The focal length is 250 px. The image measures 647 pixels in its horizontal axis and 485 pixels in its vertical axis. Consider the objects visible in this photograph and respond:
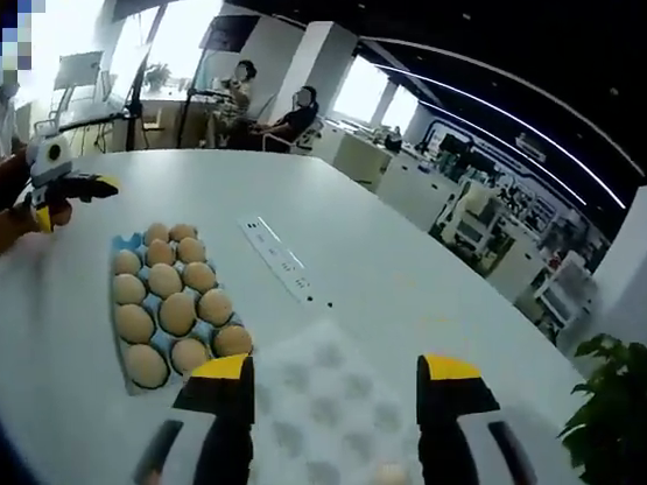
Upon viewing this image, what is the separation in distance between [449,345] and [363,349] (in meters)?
0.19

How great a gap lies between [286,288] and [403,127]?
22.148 feet

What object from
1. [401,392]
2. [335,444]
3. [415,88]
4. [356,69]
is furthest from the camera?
[415,88]

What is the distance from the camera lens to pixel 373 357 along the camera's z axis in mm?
318

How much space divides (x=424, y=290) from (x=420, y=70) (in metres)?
5.50

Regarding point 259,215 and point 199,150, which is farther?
point 199,150

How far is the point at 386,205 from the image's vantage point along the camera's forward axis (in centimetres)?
89.5

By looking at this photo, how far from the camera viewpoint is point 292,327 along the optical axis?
31.9 cm

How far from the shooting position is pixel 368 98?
17.704 feet

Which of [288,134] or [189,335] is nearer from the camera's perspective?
[189,335]

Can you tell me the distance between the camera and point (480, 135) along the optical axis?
16.133 ft

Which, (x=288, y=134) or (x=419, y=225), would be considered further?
(x=419, y=225)

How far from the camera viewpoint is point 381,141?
116.09 inches

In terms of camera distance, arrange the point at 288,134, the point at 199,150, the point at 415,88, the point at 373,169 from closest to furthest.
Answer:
the point at 199,150 → the point at 288,134 → the point at 373,169 → the point at 415,88

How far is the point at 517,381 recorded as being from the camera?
334 millimetres

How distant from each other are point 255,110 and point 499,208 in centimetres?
265.8

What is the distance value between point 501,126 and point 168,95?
649.3cm

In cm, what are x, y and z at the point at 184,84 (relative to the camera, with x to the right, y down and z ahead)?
(-190.3, -212.7, 242.2)

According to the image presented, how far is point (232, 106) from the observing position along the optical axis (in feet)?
6.56

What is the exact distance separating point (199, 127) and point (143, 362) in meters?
2.41

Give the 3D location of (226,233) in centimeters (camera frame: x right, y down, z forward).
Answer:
(-18.0, -1.6, 43.2)

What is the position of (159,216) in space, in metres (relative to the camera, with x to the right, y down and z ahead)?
(-0.317, -0.051, 0.396)

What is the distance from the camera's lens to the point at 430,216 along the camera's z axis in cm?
232.4
